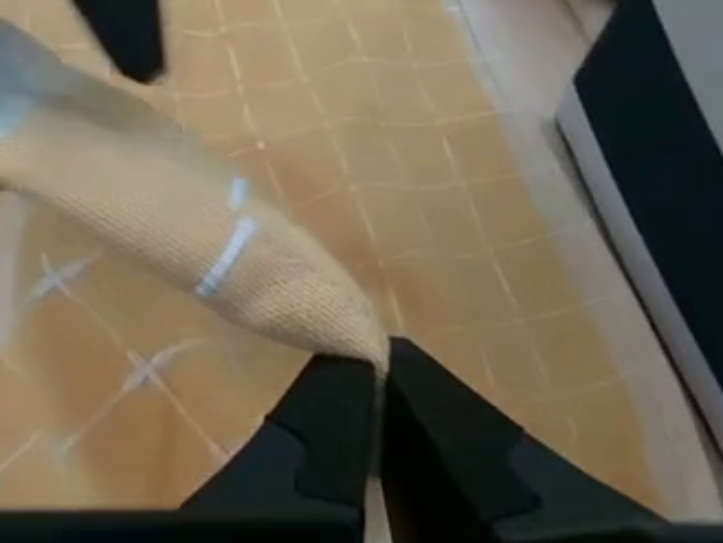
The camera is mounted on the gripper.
Input: Pixel column 592, row 438 and pixel column 14, row 91: which is further from the camera?
Output: pixel column 592, row 438
Input: Based on this photo, what's the distance between pixel column 581, row 102 and pixel column 354, row 366 (mm)?
Output: 277
Input: Depth to pixel column 80, row 458, please. Report lengths in mm.
Output: 244
Input: closer to camera: pixel column 581, row 102 or pixel column 719, row 275?
Output: pixel column 719, row 275
